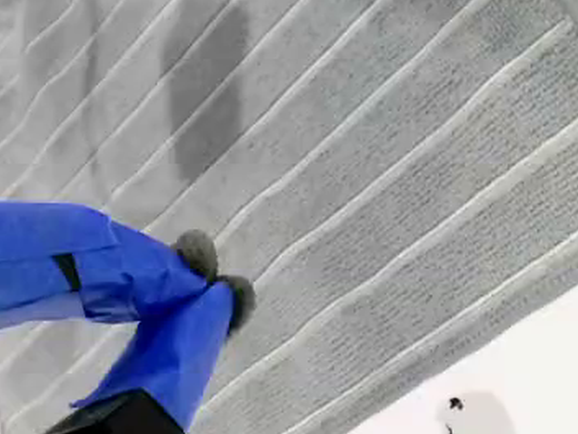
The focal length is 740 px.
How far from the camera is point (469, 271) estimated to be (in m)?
0.216

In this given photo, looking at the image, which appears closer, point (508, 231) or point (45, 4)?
point (508, 231)

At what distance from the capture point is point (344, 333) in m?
0.238

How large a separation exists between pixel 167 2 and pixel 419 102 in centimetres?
14.0

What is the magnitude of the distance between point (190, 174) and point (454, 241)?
11.9 cm

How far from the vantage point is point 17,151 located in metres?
0.385

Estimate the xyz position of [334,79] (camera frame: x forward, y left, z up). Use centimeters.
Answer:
(25.7, -1.6, 4.8)

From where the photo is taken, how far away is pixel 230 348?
268 mm

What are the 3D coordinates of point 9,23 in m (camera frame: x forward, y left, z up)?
(0.408, 0.155, 0.107)

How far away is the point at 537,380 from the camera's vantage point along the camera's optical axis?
0.201 metres

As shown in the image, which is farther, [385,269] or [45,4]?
[45,4]

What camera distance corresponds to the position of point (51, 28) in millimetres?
380

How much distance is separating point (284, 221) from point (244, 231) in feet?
0.061

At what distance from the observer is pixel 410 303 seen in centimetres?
22.5

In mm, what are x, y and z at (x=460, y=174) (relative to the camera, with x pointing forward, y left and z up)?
(222, -51, 13)

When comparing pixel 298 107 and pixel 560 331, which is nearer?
pixel 560 331

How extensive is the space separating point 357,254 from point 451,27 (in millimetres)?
77

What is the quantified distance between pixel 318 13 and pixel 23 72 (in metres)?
0.197

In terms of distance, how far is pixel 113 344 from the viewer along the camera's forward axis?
1.010ft

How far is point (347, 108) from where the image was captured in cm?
25.2

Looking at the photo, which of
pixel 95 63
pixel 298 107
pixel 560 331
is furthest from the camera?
pixel 95 63

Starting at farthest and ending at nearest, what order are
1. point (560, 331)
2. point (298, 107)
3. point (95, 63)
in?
point (95, 63) → point (298, 107) → point (560, 331)

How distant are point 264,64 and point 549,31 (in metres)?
0.108
